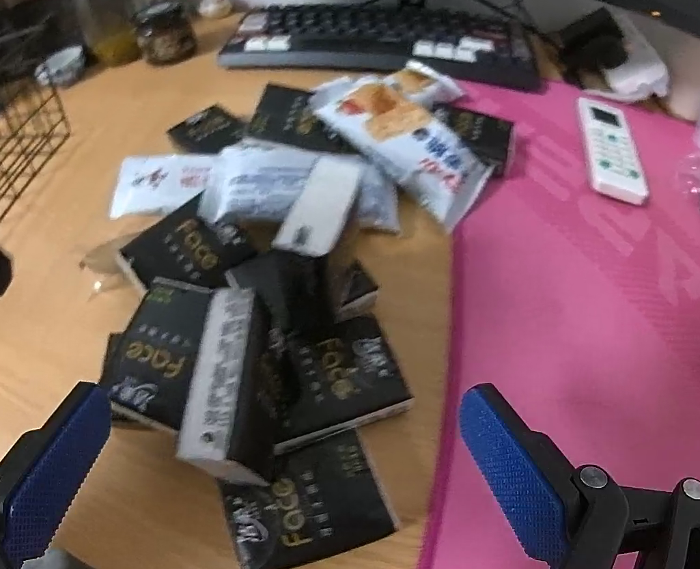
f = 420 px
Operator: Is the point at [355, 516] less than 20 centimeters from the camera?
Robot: yes
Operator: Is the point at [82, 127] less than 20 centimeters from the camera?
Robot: no
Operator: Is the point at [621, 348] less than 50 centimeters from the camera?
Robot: yes
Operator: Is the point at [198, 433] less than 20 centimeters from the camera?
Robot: yes
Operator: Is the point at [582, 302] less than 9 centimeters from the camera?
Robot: no
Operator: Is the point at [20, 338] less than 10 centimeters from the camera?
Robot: no
